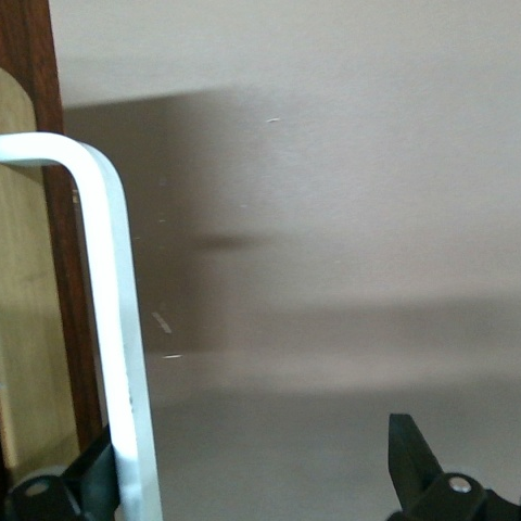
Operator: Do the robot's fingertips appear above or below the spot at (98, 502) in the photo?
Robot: above
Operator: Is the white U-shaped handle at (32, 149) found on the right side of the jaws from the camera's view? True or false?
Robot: false
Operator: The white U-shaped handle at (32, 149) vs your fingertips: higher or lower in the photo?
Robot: higher
